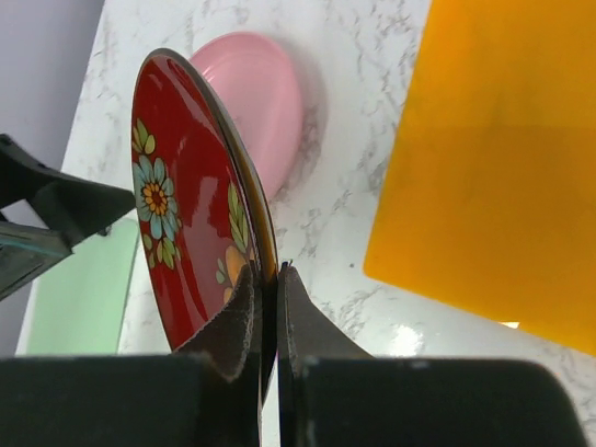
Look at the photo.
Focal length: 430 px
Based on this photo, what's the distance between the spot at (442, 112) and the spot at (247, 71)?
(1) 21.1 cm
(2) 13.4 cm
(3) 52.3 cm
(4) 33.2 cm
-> (1) 21.1 cm
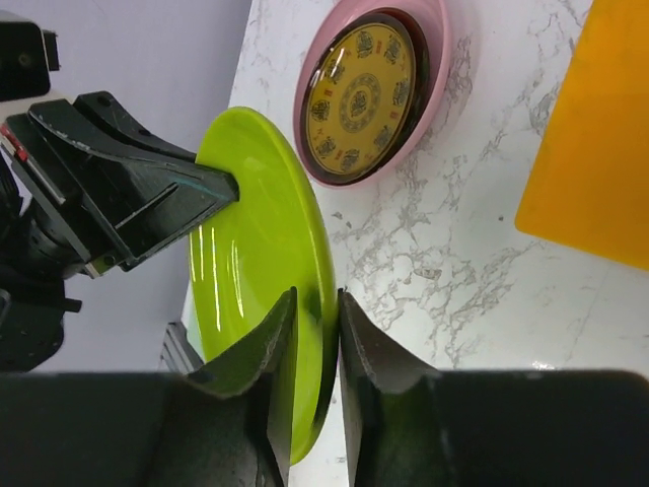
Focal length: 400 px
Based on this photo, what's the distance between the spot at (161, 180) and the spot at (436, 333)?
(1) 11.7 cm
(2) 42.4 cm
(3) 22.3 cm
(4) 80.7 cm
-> (3) 22.3 cm
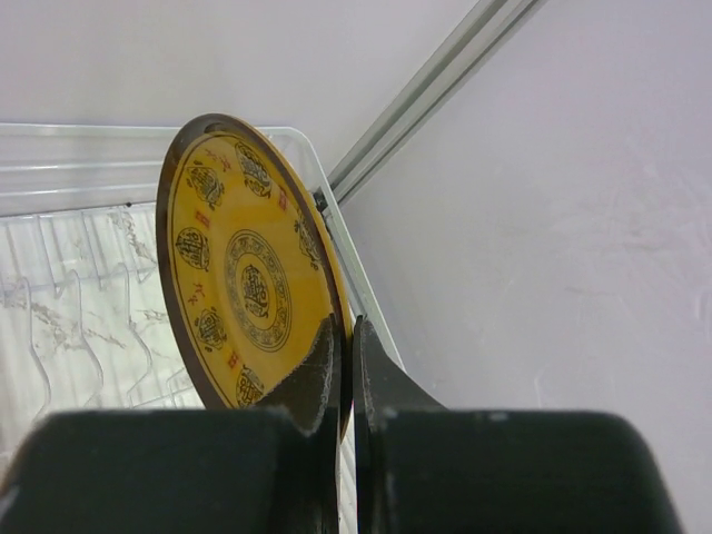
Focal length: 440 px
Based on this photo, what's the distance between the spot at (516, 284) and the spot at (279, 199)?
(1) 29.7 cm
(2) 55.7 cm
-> (1) 29.7 cm
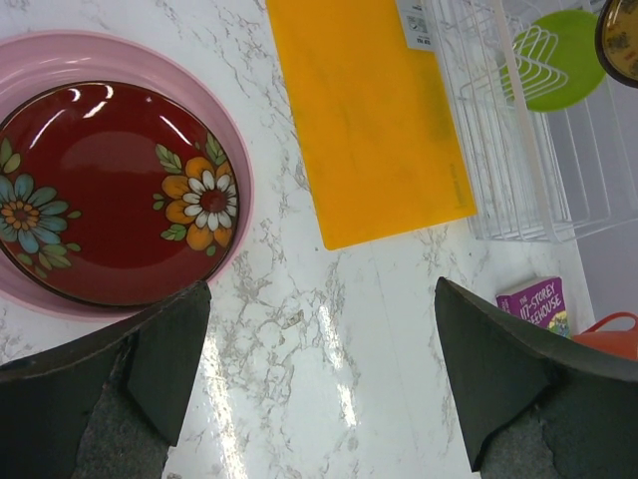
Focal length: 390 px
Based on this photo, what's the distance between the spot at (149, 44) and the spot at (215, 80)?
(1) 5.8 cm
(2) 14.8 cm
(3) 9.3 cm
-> (1) 5.8 cm
